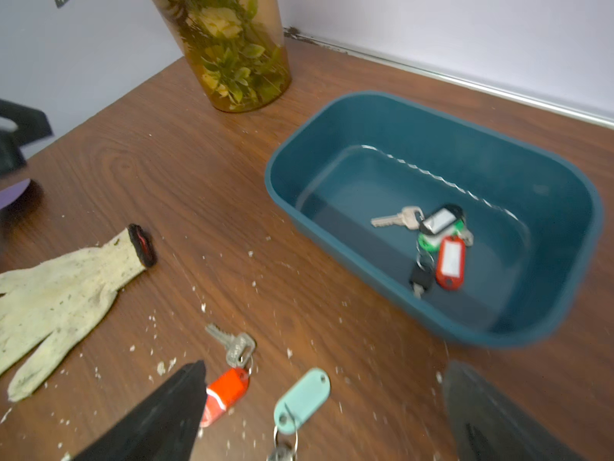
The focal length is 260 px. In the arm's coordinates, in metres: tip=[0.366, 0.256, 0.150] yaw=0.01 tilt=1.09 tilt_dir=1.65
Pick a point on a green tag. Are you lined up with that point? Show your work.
Green tag: pixel (306, 396)
Where the gripper would land if lowered straight down: (337, 407)
Error right in the image ≈ -0.024 m
Error up in the image ≈ 0.007 m
Image right, in the arm's axes = (cos(yaw), sin(yaw)) = (cos(0.01), sin(0.01)) = (1.000, 0.010)
Image up, in the arm's axes = (-sin(yaw), cos(yaw)) = (-0.010, 1.000)
Move = error right × image right + error up × image up = -0.024 × (1.000, 0.010) + 0.007 × (-0.010, 1.000) = (-0.024, 0.007) m
Target = tip + move = (0.366, 0.256) + (-0.024, 0.007) = (0.342, 0.263) m
Distance to move = √((-0.024)² + 0.007²) = 0.025 m
Lined up (within 0.02 m)? 0.025 ≥ 0.02, so no
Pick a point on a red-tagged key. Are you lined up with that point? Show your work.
Red-tagged key: pixel (227, 389)
Where the gripper would land if lowered straight down: (337, 407)
Error right in the image ≈ -0.090 m
Error up in the image ≈ 0.011 m
Image right, in the arm's axes = (cos(yaw), sin(yaw)) = (cos(0.01), sin(0.01)) = (1.000, 0.010)
Image up, in the arm's axes = (-sin(yaw), cos(yaw)) = (-0.010, 1.000)
Move = error right × image right + error up × image up = -0.090 × (1.000, 0.010) + 0.011 × (-0.010, 1.000) = (-0.090, 0.010) m
Target = tip + move = (0.366, 0.256) + (-0.090, 0.010) = (0.276, 0.266) m
Distance to move = √((-0.090)² + 0.010²) = 0.091 m
Lined up (within 0.02 m)? 0.091 ≥ 0.02, so no
